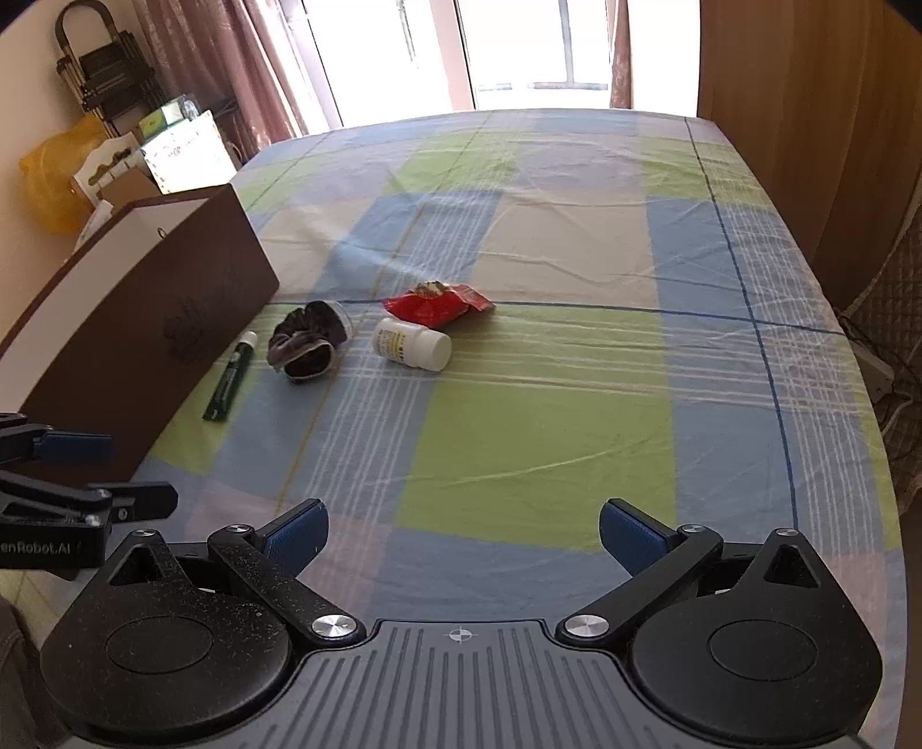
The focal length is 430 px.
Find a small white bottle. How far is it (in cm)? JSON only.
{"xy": [411, 344], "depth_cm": 27.3}
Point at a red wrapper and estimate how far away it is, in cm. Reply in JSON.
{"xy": [430, 305], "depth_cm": 28.7}
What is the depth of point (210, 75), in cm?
123.3
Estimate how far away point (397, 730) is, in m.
0.038
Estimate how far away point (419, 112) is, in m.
1.611
